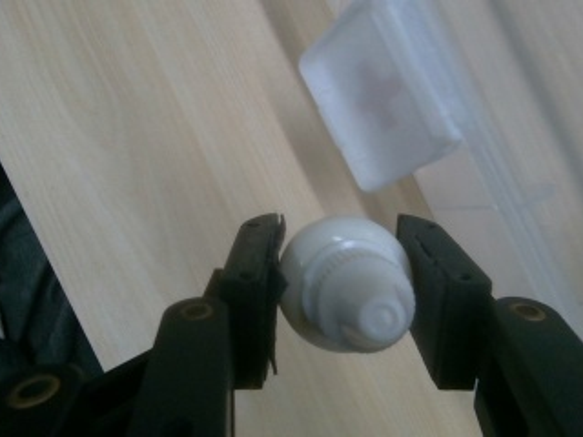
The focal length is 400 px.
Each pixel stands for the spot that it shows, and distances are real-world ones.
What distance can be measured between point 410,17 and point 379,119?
4.3 cm

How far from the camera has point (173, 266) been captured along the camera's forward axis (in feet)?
0.767

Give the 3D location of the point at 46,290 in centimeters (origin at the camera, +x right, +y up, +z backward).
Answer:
(-19.7, -5.8, -31.9)

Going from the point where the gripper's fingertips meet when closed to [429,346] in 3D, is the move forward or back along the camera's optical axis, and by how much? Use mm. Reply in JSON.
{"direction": "back", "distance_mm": 31}

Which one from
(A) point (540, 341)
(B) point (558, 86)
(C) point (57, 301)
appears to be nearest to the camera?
(A) point (540, 341)

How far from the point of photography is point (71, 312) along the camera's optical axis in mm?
330

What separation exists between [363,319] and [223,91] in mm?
190

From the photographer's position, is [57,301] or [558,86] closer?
[558,86]

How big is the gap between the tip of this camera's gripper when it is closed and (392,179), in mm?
67

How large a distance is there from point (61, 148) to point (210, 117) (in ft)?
0.294

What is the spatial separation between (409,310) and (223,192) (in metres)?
0.172

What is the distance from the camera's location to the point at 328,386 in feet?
0.779

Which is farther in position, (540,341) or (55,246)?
(55,246)

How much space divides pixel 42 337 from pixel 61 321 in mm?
20

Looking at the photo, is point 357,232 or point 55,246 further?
point 55,246

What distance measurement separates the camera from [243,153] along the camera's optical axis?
9.08 inches

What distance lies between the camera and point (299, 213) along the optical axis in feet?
0.760

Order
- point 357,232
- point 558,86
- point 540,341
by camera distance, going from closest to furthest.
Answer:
point 540,341
point 357,232
point 558,86

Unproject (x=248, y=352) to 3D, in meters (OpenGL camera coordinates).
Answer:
(-0.008, -0.026, -0.076)

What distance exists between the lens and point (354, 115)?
173mm

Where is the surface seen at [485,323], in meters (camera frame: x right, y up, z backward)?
(0.036, -0.019, -0.071)

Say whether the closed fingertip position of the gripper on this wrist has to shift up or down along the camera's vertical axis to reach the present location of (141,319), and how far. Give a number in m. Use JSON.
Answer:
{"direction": "down", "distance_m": 0.052}

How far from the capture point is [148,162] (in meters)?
0.232

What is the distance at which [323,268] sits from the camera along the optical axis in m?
0.081

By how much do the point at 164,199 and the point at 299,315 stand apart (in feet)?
0.554

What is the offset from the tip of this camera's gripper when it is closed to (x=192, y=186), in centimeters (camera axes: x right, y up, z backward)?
(-6.9, 2.7, -12.0)

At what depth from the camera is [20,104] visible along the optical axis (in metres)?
0.232
